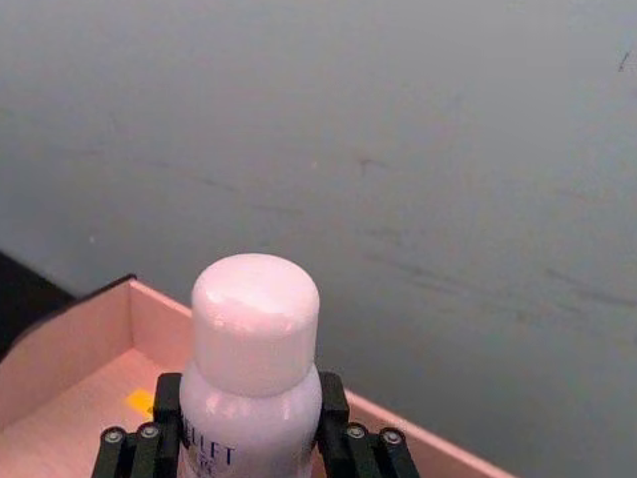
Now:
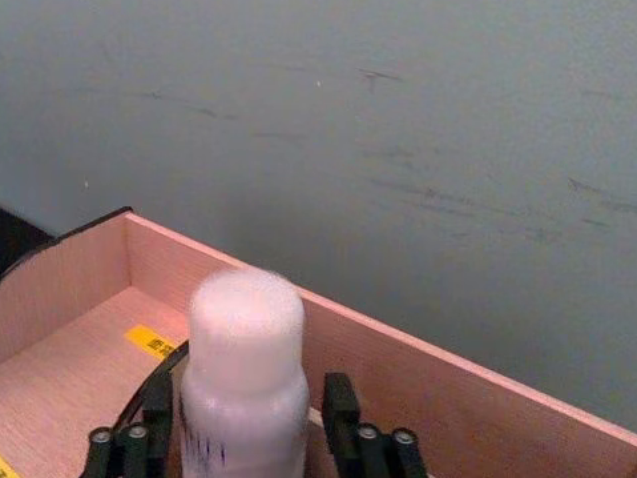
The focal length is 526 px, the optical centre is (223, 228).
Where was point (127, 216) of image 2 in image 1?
[131, 283]
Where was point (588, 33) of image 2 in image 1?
[556, 140]
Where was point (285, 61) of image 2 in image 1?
[282, 142]
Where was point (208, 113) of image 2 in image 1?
[209, 183]
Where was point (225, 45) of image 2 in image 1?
[227, 123]
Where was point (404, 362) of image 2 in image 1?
hidden
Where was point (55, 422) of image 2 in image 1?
out of view
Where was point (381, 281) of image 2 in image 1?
[372, 349]
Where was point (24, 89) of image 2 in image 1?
[35, 148]
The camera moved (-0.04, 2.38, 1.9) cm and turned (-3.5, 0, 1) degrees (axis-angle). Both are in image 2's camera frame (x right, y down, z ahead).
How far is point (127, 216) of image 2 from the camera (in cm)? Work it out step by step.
Same point in image 1: (131, 283)
Lens distortion: small
Without the rotation = (131, 283) rotated by (3.5, 0, -1) degrees = (132, 252)
Disparity in y = 252 - 216 = 36 px
Pixels from centre = 252 - 228 = 24 px
Depth = (focal length * move down - pixels from centre * move ahead) / disparity = (526 * 2.38 - 24 * 1.9) / 36 = (1251.88 - 45.6) / 36 = 1206.28 / 36 = 33.5 cm
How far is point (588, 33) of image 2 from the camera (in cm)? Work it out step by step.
Same point in image 1: (556, 140)
Lens distortion: small
Without the rotation = (556, 140) rotated by (3.5, 0, -1) degrees = (558, 101)
Disparity in y = 101 - 33 = 68 px
Pixels from centre = 101 - 228 = -127 px
Depth = (focal length * move down - pixels from centre * move ahead) / disparity = (526 * 2.38 - (-127) * 1.9) / 68 = (1251.88 - (-241.3)) / 68 = 1493.18 / 68 = 22.0 cm
